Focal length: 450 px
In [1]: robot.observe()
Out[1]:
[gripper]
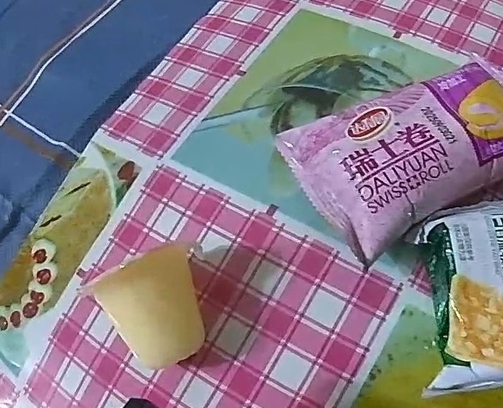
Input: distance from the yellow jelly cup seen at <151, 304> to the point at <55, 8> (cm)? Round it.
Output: 28
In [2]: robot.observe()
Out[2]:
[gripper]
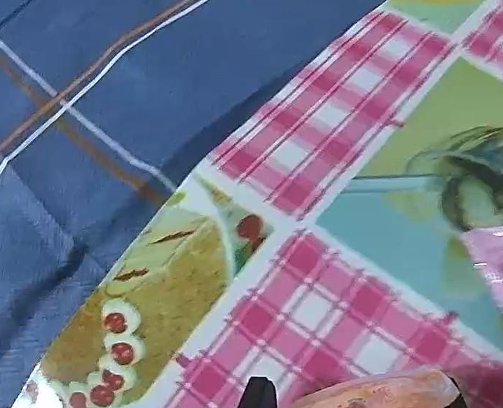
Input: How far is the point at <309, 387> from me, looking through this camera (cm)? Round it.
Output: 13
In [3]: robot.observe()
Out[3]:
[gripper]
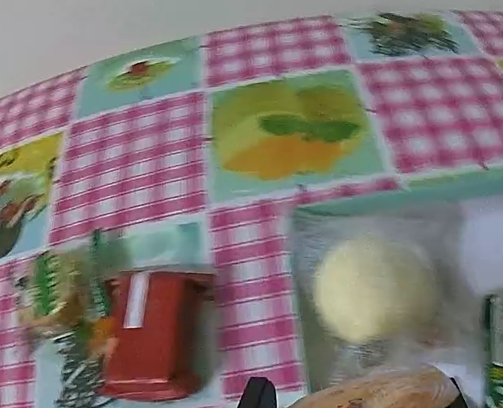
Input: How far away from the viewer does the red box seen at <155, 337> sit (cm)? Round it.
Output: 21
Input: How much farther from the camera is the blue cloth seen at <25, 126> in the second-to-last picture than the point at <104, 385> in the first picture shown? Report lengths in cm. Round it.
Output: 4
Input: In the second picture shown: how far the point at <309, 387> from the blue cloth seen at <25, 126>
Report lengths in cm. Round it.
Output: 18
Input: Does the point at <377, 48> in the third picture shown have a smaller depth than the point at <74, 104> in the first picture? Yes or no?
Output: No
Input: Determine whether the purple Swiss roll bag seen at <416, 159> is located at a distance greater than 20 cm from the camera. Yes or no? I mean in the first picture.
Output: No
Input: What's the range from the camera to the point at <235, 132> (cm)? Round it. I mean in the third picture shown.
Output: 32
